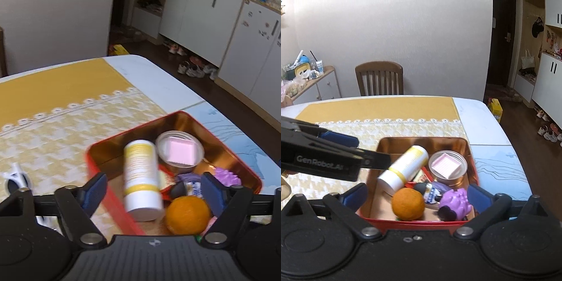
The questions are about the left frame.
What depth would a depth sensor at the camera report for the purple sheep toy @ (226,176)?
About 27.3 centimetres.
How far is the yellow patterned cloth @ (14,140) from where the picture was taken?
About 30.5 centimetres.
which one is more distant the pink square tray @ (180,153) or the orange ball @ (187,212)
The pink square tray.
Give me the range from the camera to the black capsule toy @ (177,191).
About 26.6 centimetres.
